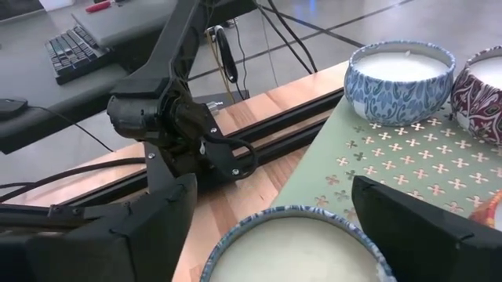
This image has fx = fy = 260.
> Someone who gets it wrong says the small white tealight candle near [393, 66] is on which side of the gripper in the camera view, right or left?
Left
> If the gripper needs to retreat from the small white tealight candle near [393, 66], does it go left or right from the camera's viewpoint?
Left
